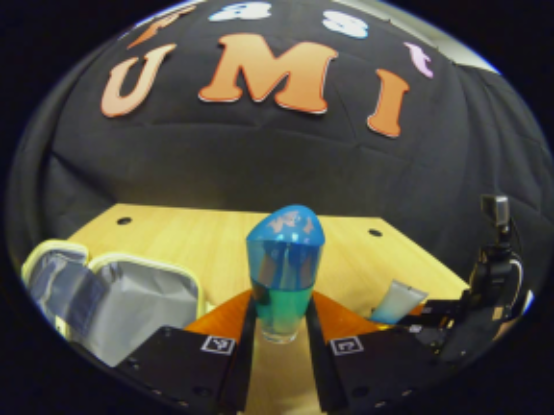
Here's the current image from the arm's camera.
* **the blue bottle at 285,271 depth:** 4 inches
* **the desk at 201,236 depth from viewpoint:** 18 inches
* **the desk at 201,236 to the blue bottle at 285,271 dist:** 17 inches
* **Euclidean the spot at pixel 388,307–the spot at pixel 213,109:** 26 inches
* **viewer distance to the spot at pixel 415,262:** 17 inches
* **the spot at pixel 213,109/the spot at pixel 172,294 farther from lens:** the spot at pixel 213,109
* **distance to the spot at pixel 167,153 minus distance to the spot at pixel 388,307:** 12 inches
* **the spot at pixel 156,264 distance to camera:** 10 inches
